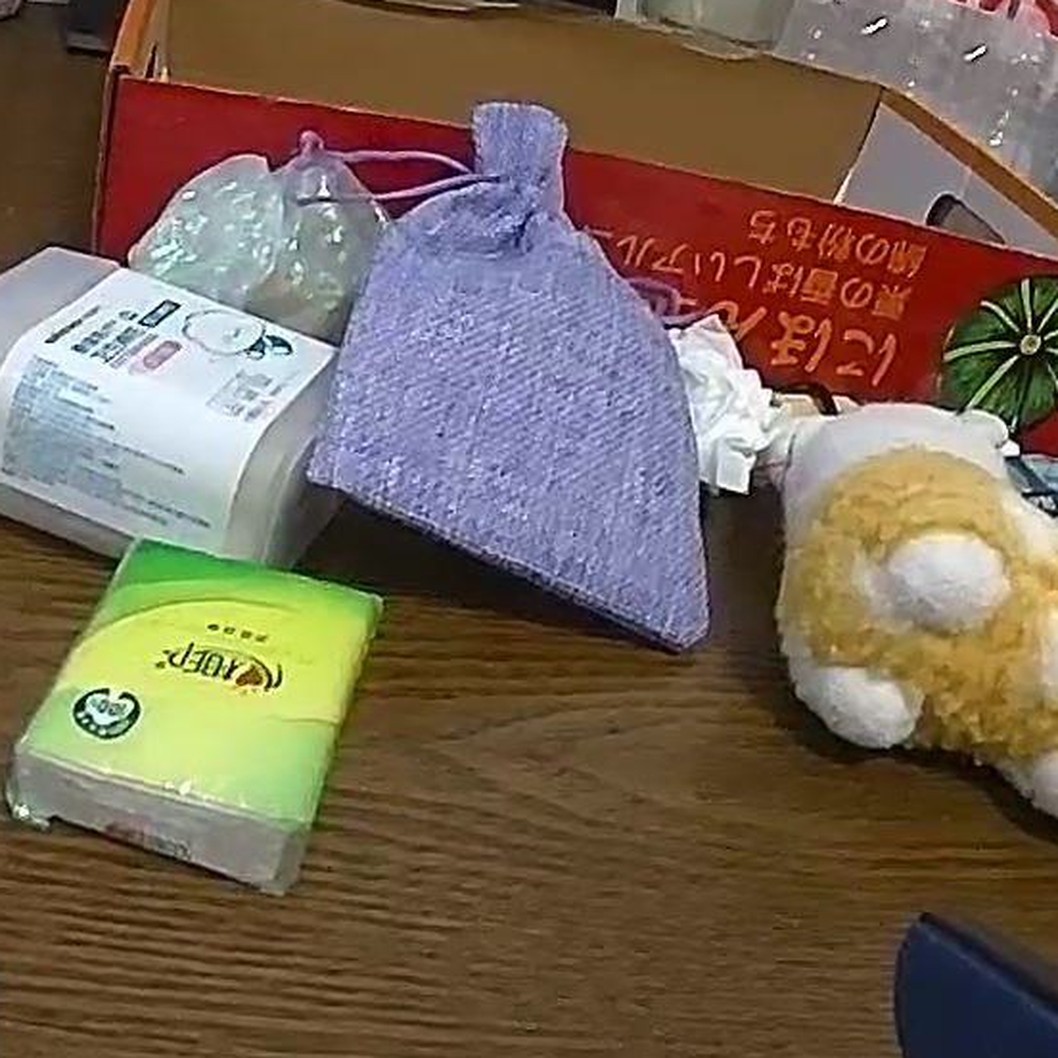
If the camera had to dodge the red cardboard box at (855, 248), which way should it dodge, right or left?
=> left
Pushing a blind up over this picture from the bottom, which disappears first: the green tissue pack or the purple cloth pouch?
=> the green tissue pack
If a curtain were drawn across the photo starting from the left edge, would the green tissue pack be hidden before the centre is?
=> yes
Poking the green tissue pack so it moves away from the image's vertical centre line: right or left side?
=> right
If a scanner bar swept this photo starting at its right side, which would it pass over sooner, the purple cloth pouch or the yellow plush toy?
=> the yellow plush toy
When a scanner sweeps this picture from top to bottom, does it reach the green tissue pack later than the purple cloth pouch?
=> yes
